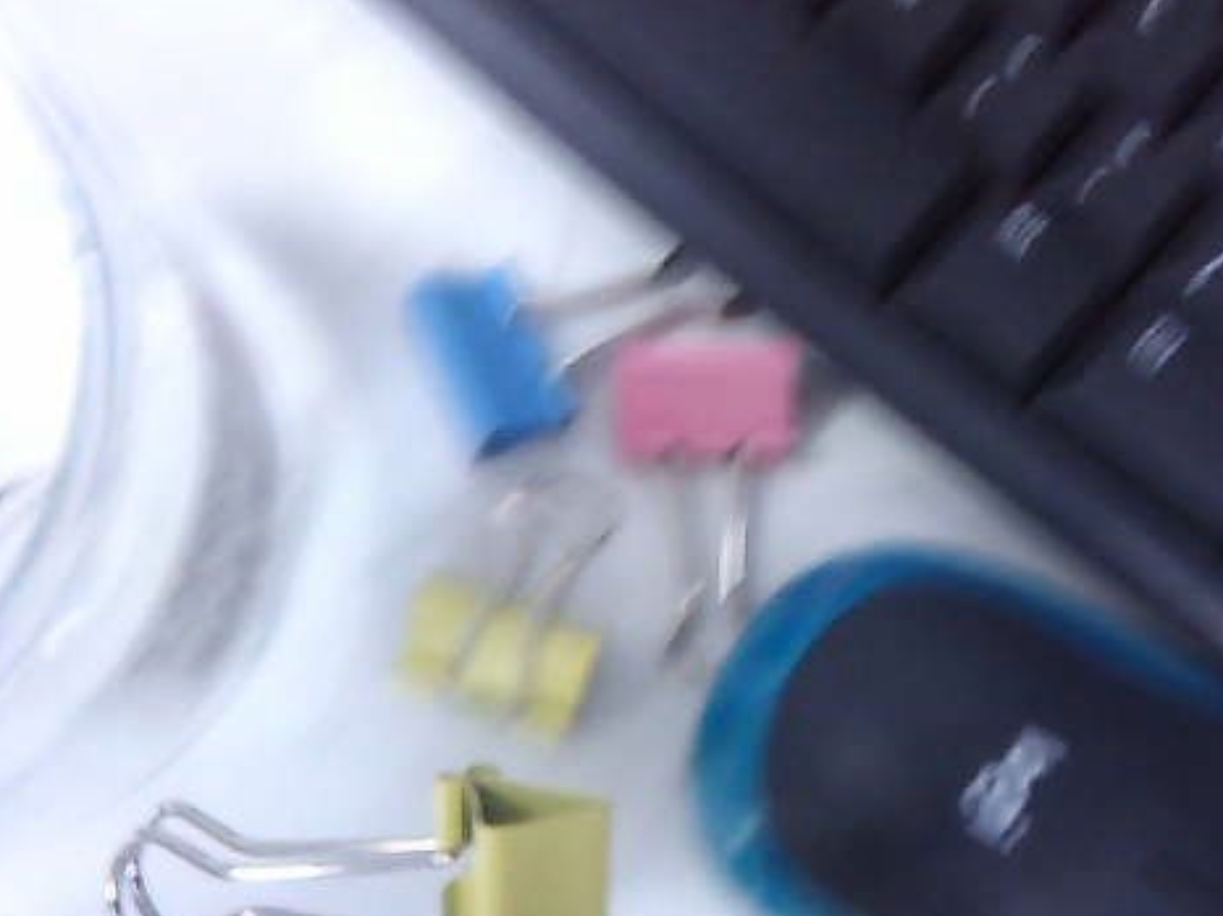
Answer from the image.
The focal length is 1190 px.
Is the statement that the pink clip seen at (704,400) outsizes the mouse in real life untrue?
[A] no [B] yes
[B]
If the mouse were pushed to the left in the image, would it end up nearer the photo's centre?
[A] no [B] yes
[B]
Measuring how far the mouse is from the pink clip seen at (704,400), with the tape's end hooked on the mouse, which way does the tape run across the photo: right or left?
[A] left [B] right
[A]
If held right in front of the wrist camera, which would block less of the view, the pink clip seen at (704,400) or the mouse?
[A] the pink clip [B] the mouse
[A]
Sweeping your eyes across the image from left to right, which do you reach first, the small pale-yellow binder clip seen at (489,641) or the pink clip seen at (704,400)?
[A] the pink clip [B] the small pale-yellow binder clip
[B]
